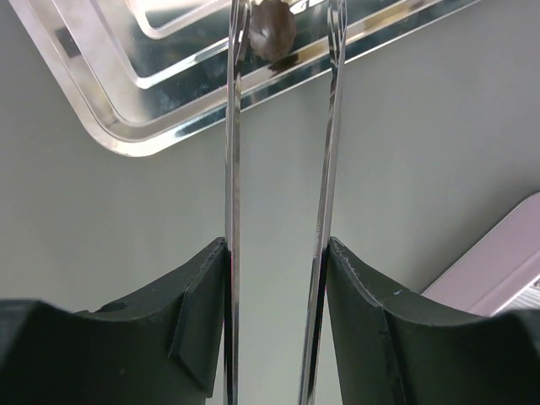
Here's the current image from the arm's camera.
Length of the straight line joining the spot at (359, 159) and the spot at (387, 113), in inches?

1.4 in

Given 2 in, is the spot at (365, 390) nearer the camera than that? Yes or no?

no

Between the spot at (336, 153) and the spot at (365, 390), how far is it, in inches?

6.7 in

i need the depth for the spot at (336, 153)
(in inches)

9.1 in

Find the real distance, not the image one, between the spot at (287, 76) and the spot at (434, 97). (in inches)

3.9 in

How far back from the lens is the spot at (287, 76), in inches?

8.3 in

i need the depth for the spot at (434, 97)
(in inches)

8.6 in

